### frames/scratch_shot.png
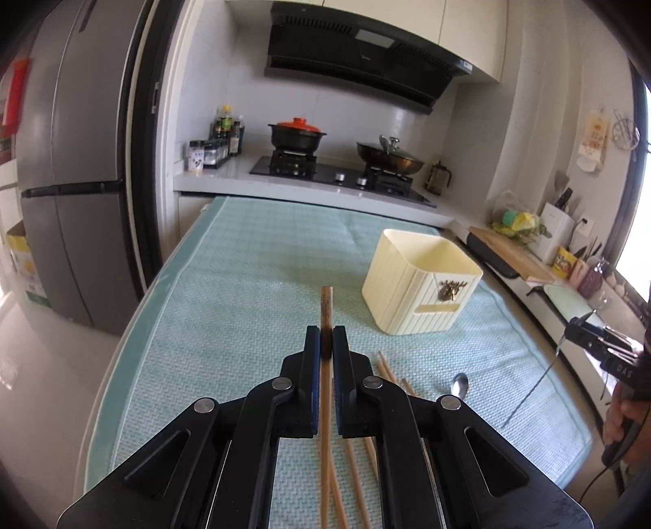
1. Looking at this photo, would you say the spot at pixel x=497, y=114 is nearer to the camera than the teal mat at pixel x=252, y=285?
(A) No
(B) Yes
A
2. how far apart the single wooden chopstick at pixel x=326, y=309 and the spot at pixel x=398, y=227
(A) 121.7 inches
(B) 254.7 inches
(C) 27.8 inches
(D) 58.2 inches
C
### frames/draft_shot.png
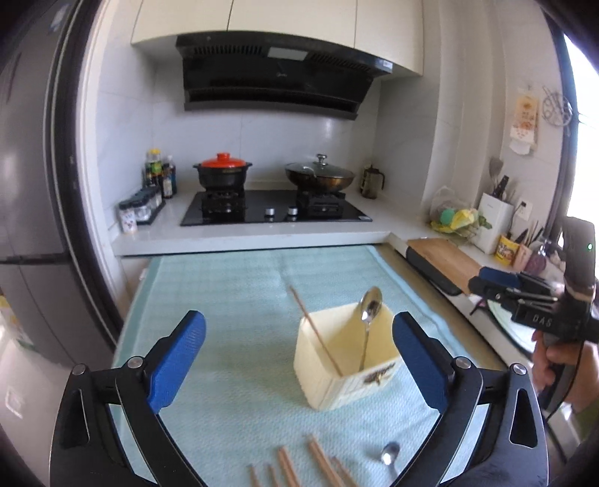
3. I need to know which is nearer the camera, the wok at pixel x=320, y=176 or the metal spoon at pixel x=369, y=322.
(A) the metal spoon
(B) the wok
A
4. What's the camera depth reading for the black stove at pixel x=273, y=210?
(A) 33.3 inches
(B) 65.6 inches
A
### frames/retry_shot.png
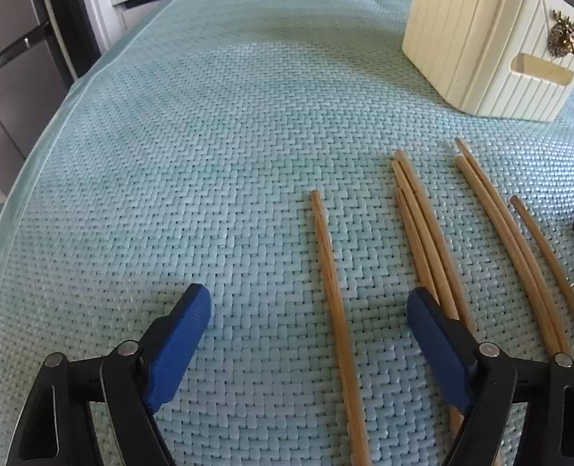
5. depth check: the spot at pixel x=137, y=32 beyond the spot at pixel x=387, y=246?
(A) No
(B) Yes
B
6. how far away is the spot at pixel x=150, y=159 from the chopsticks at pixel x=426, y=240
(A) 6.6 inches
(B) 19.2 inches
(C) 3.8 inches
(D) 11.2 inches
A
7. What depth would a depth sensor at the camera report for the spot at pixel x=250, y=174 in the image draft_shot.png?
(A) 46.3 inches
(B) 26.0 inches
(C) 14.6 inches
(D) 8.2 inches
A
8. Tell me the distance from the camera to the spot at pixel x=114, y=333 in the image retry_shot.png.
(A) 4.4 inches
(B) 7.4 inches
A
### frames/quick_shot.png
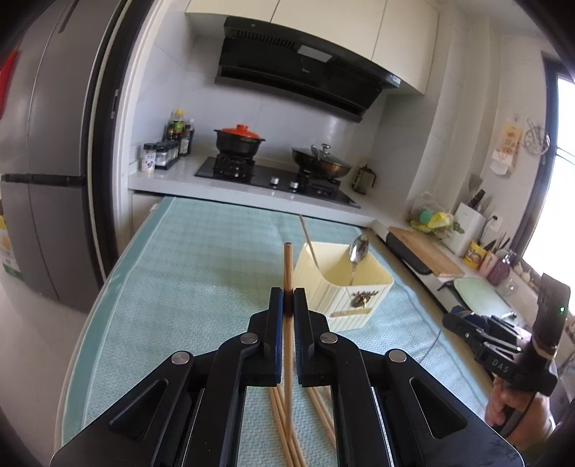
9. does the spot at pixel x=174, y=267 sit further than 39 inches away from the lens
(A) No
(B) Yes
A
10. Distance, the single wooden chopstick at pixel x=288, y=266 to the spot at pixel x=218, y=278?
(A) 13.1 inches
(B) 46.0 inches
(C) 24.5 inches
A
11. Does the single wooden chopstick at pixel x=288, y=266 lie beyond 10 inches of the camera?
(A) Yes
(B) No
B
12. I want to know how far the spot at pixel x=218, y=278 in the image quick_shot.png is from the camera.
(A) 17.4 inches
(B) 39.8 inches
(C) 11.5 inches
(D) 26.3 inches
A
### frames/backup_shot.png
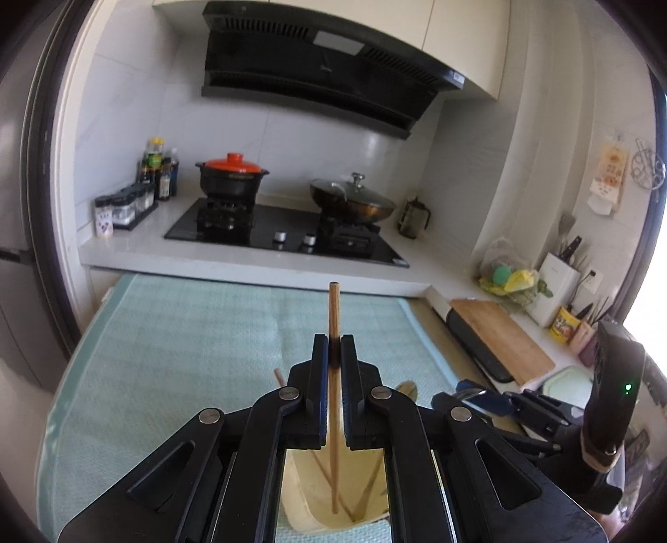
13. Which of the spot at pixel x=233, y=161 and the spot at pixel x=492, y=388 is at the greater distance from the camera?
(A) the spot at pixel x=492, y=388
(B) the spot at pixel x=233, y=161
B
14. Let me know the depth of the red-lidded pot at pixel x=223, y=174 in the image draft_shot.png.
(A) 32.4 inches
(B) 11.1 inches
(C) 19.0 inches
A
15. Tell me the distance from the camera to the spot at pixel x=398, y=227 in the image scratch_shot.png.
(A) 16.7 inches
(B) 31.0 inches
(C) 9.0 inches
B
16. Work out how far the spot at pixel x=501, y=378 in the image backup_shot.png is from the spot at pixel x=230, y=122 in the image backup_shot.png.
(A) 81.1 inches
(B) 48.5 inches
B
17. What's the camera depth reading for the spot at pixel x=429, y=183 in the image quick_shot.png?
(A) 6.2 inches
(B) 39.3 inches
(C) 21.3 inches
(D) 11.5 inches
B
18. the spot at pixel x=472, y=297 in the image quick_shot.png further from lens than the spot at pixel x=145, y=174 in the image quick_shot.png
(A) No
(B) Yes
A
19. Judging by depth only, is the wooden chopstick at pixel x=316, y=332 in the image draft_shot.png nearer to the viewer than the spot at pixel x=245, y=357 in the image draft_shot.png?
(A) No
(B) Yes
B
